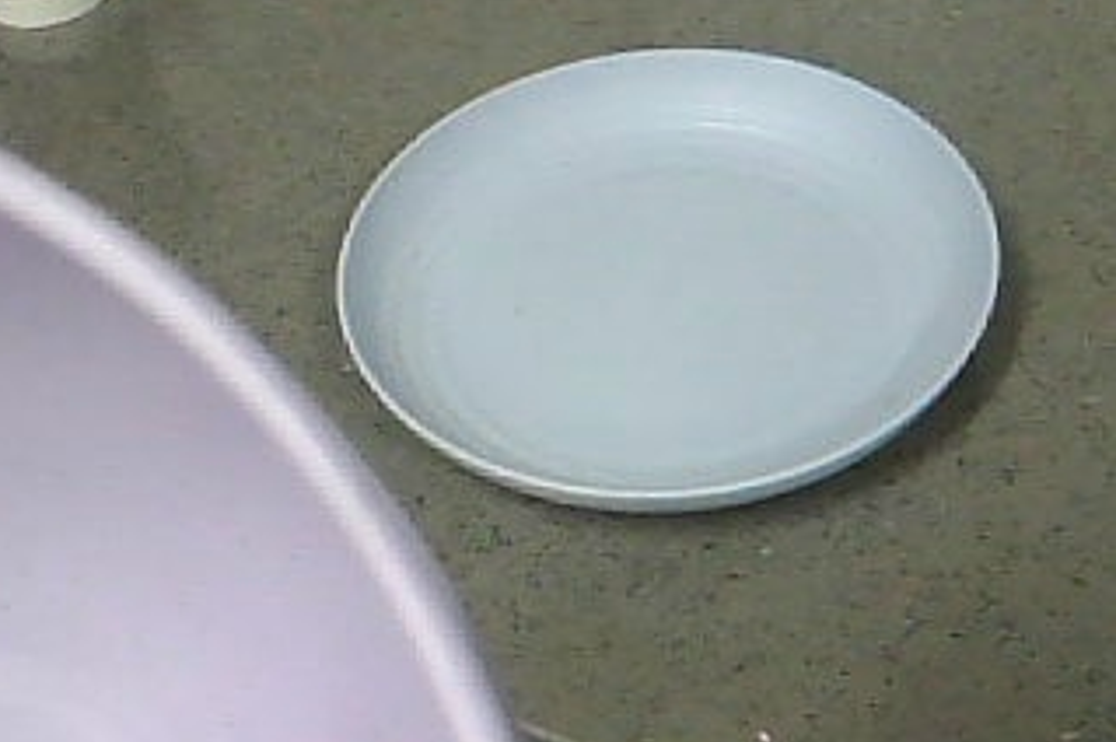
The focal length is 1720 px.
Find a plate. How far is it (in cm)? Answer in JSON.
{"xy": [659, 281], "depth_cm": 60.3}
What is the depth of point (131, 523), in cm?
14.8
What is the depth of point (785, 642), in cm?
50.6
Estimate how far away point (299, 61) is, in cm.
71.9
